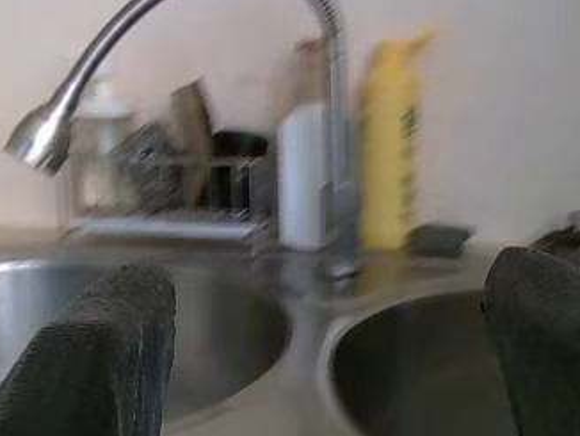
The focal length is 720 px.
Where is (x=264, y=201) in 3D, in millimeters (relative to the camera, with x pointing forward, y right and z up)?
(669, -24, 15)

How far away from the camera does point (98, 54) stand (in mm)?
504

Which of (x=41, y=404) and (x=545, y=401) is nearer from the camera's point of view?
(x=41, y=404)

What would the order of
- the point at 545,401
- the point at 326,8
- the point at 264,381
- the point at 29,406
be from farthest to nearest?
the point at 326,8, the point at 264,381, the point at 545,401, the point at 29,406

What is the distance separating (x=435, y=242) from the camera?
0.654 metres

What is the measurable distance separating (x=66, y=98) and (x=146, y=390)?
44.8 centimetres

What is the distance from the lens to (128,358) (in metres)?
0.072

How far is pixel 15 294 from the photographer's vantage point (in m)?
0.652

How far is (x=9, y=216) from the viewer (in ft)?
2.587

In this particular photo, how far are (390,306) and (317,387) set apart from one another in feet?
0.494

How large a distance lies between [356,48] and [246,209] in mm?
180

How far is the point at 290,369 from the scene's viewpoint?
1.405 ft

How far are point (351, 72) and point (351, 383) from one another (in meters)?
0.321

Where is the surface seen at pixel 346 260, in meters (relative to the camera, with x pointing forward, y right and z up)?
(0.587, 0.045, -0.035)

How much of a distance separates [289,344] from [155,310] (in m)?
0.386

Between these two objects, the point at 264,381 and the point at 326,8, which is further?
the point at 326,8

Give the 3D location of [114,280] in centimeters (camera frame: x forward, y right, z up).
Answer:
(9.2, -2.3, -0.8)

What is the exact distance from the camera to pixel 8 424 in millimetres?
60

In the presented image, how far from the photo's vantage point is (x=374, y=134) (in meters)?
0.641

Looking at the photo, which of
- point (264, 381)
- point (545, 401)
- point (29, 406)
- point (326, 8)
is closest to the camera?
point (29, 406)

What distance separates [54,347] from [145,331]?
0.012 m

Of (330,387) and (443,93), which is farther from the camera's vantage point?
(443,93)

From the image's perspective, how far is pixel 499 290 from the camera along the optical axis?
0.101 meters
